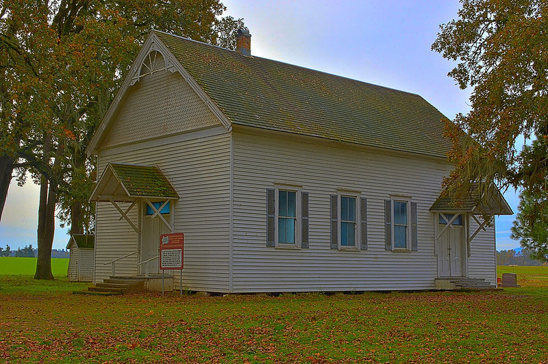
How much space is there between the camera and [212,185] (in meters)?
21.7

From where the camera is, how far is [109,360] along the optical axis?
10.2 m

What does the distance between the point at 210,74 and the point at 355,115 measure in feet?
20.5

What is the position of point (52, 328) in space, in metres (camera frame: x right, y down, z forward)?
(-4.05, 2.69, 13.20)

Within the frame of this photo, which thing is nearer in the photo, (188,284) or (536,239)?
(188,284)

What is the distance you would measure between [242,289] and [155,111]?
284 inches

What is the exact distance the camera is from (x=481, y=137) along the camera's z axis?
19.0m

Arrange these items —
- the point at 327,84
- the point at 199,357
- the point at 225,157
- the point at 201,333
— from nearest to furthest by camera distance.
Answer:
1. the point at 199,357
2. the point at 201,333
3. the point at 225,157
4. the point at 327,84

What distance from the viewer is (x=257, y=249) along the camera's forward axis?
70.5 ft

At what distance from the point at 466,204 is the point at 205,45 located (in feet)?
36.5

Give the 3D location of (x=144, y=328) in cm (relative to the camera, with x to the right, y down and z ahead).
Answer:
(-237, 269, 1323)

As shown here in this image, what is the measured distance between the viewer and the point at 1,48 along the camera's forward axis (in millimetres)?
22016

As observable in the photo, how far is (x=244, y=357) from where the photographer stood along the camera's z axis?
421 inches

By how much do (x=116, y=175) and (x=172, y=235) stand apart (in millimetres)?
2799

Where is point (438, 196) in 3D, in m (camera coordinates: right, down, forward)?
(6.26, 0.53, 27.44)

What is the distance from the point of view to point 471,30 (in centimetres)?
2130

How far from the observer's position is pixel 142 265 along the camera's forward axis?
24000mm

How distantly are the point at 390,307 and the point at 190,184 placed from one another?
25.0 feet

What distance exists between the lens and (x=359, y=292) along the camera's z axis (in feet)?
80.0

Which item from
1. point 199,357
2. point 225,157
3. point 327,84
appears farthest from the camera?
point 327,84

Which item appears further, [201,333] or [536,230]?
[536,230]

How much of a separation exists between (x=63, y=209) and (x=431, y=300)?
2289 cm

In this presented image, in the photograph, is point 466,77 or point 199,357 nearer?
point 199,357
